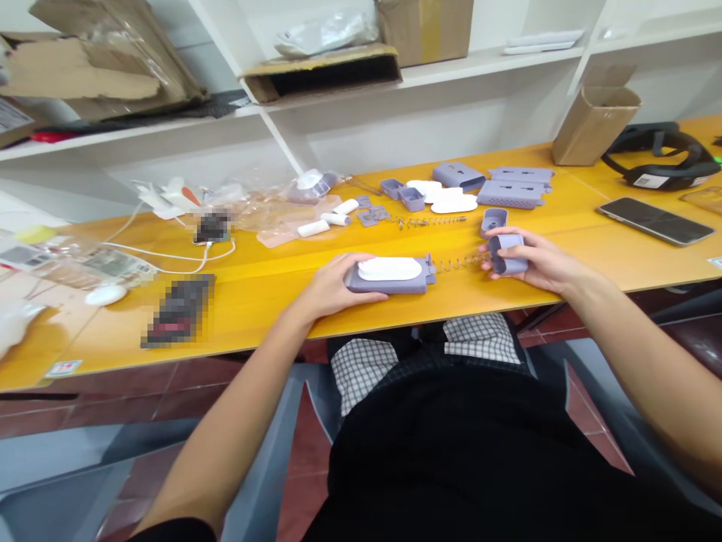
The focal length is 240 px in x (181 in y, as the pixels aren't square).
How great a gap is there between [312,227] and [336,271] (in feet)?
0.748

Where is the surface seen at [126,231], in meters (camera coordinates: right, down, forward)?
(-0.611, -0.140, 0.742)

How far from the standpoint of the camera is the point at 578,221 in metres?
0.390

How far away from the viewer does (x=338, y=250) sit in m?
0.489

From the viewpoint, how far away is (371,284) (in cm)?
35.8

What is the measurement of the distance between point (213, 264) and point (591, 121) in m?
0.839

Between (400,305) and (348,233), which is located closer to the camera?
(400,305)

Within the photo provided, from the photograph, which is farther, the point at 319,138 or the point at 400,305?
the point at 319,138

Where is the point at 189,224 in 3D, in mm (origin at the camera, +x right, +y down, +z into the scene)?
(-418, -154, 669)

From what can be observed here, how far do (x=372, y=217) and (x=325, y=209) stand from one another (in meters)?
0.113

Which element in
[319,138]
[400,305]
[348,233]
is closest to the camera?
[400,305]

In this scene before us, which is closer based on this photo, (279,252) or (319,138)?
(279,252)

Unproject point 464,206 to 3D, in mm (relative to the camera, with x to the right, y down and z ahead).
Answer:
(216, -180, 475)

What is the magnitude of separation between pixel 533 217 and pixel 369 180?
421mm

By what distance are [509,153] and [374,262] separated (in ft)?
1.892

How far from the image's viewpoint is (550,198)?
17.75 inches

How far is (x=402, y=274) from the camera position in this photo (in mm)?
347

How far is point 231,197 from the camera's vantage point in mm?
692

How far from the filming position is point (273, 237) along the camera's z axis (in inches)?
20.64

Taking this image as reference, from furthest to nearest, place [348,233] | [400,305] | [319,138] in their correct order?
1. [319,138]
2. [348,233]
3. [400,305]

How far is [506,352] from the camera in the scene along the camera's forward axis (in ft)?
1.366

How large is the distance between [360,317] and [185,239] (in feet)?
1.724

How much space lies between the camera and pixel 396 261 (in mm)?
352
